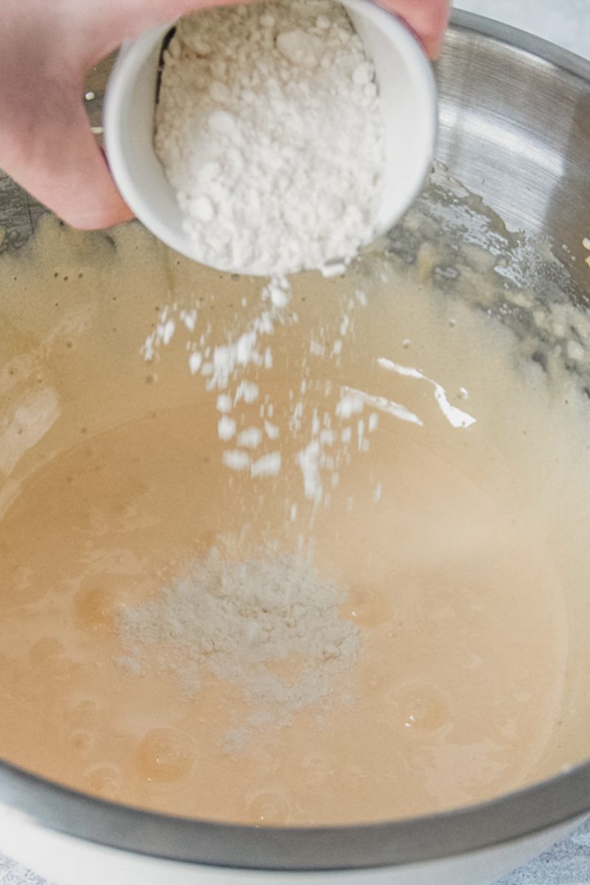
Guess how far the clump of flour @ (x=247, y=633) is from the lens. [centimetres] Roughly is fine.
47 centimetres.
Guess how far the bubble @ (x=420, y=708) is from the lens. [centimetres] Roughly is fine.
45 centimetres.
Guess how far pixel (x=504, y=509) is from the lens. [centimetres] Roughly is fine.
51 centimetres.
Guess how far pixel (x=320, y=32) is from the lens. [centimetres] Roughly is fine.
41 centimetres.
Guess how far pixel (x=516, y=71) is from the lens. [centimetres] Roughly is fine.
47 centimetres.
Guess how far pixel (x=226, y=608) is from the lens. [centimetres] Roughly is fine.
47 centimetres.
